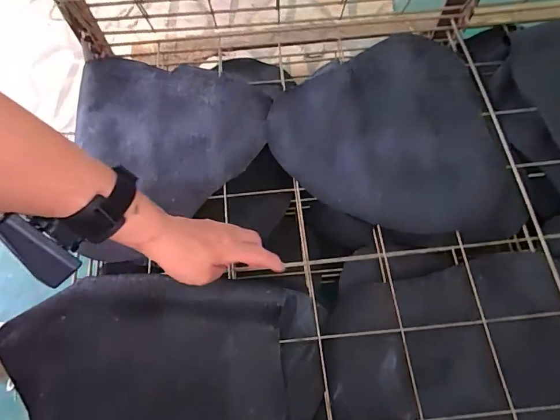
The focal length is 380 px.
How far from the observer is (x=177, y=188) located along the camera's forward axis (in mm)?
525

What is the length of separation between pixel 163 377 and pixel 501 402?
38.1cm

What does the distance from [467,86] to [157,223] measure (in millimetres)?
520

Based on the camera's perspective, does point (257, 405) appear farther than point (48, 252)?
Yes

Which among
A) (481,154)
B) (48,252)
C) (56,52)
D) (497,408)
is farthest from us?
(56,52)

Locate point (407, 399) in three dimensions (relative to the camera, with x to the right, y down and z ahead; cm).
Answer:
(14.3, 21.2, 43.0)

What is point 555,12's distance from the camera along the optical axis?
0.661m

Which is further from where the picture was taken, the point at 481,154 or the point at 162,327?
the point at 481,154

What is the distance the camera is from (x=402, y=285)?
1.661ft

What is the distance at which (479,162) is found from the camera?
55.1 cm

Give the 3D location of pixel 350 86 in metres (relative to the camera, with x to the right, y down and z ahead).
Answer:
(0.109, -0.191, 0.597)

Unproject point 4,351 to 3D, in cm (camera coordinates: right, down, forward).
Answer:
(-31.1, 16.0, 43.5)

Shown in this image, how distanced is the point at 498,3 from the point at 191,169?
22.32 inches

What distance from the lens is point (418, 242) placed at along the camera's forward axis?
1.658 ft

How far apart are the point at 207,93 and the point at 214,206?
18.8 centimetres

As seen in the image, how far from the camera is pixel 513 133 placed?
1.919ft

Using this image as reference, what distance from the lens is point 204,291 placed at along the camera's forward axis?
1.517ft

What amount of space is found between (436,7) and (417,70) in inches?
4.27

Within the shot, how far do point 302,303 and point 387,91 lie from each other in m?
0.350

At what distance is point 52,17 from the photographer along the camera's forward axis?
3.324ft

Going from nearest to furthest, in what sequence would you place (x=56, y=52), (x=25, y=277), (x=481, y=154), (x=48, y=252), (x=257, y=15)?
(x=48, y=252), (x=481, y=154), (x=257, y=15), (x=25, y=277), (x=56, y=52)

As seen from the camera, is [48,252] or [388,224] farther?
[388,224]

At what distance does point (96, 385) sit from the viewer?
0.433 m
